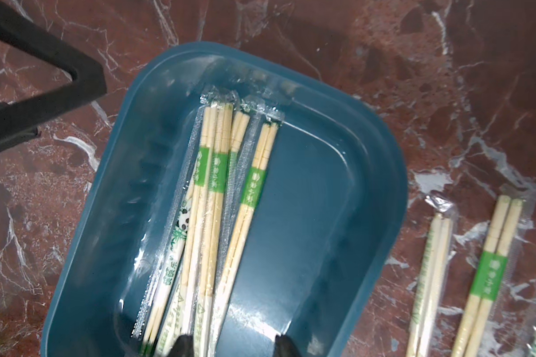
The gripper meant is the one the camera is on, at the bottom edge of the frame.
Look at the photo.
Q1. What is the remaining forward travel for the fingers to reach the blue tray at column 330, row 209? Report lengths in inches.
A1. 4.6in.

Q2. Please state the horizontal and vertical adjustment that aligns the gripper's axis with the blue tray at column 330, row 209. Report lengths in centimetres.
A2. 6.8cm to the right / 2.6cm down.

